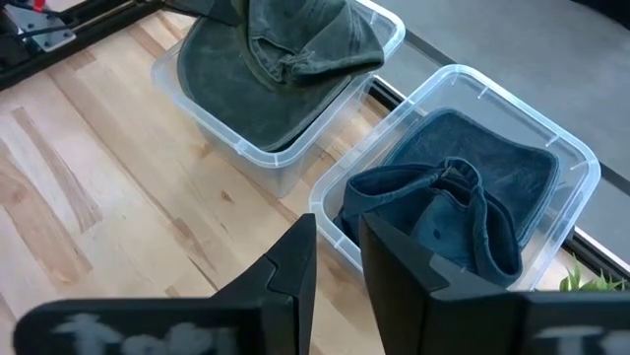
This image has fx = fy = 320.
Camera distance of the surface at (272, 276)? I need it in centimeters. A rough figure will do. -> 6 cm.
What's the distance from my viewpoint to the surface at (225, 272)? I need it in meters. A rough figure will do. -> It's 0.40 m away.
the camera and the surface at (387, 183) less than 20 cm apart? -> No
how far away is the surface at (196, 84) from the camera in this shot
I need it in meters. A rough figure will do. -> I'd estimate 0.36 m.
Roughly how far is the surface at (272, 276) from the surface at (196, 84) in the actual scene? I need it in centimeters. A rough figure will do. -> The distance is about 34 cm.
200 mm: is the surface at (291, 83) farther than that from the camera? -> Yes
